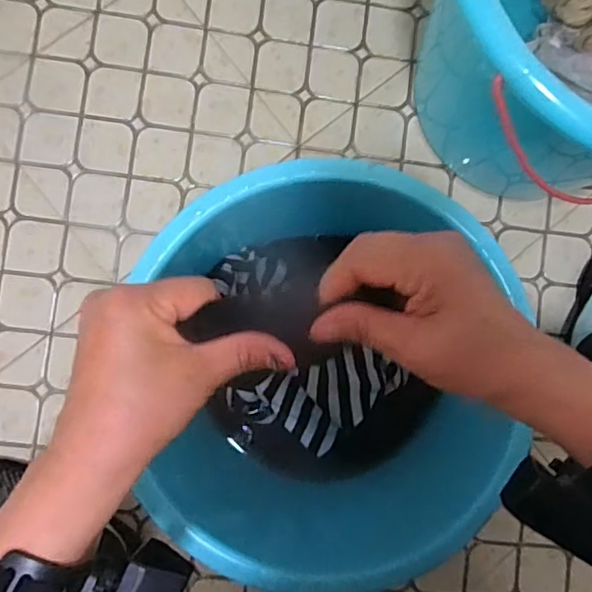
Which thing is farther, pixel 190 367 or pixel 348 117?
pixel 348 117

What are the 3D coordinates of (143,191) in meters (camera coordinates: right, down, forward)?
(-0.199, -0.140, 0.763)

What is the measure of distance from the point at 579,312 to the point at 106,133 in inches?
26.41

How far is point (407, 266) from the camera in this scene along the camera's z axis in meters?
0.268

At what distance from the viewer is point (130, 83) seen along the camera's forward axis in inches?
29.80

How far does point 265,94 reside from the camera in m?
0.757

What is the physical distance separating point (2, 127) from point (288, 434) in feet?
1.805

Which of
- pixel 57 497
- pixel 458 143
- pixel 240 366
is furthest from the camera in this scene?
pixel 458 143

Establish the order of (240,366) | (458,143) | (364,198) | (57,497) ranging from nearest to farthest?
(57,497), (240,366), (364,198), (458,143)

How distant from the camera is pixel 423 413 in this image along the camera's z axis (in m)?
0.604

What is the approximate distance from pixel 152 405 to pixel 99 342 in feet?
0.125

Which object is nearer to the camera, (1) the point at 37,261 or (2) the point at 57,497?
(2) the point at 57,497

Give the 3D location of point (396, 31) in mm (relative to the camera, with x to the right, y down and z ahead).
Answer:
(143, -369, 757)

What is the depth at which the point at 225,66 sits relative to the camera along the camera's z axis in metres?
0.757

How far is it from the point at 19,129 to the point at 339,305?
65.3 cm

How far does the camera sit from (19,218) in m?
0.761

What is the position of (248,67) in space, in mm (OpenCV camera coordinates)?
(-60, -310, 755)

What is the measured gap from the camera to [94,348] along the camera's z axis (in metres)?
0.269

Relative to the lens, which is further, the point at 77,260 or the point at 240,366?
the point at 77,260

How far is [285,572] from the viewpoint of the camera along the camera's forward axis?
43.4cm

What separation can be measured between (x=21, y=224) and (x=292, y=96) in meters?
0.394

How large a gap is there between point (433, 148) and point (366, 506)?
1.575 feet

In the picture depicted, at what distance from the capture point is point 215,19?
2.498 feet
